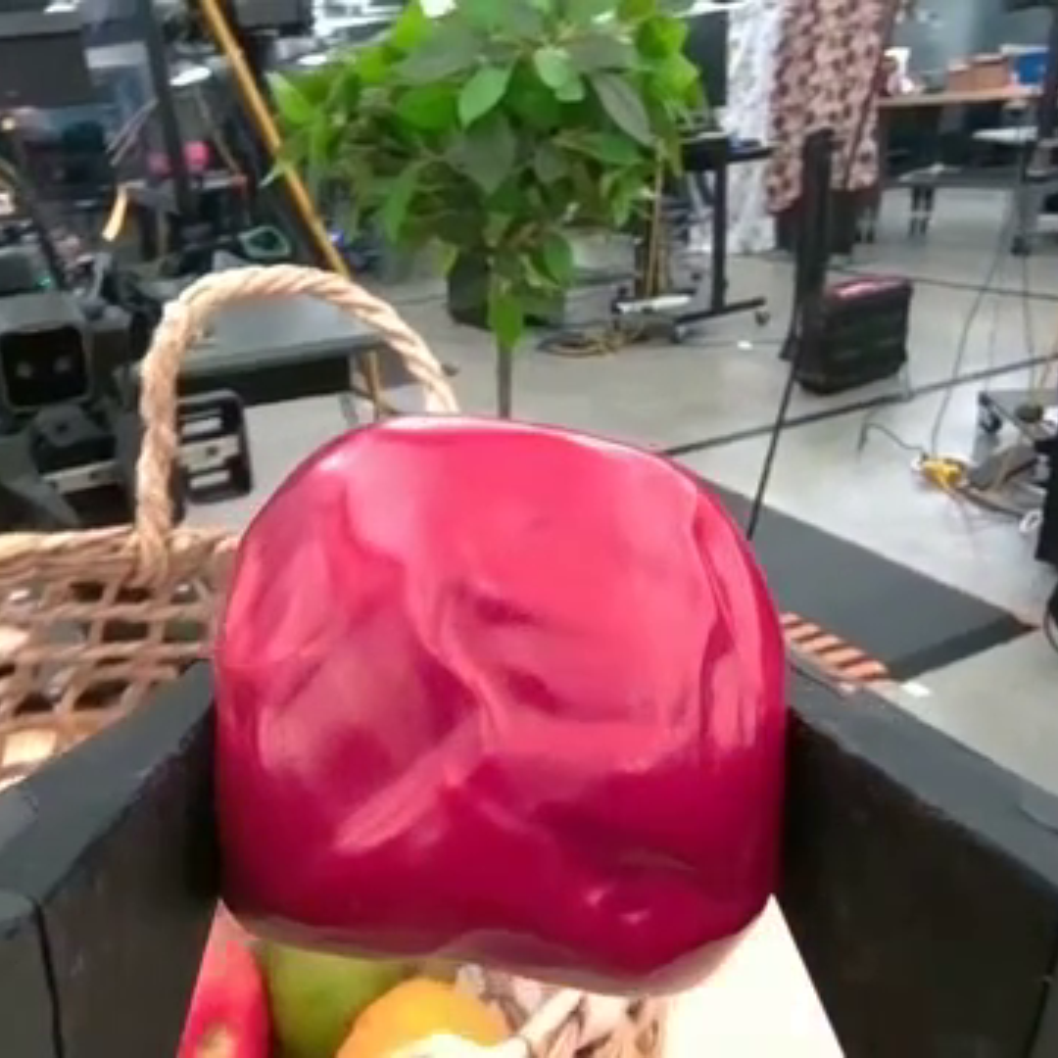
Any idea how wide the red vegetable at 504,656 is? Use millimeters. 54 millimeters
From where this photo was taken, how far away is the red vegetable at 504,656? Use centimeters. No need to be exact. 8 centimeters
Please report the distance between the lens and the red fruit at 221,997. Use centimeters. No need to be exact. 34 centimeters
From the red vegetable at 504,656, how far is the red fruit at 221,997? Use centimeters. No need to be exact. 31 centimeters
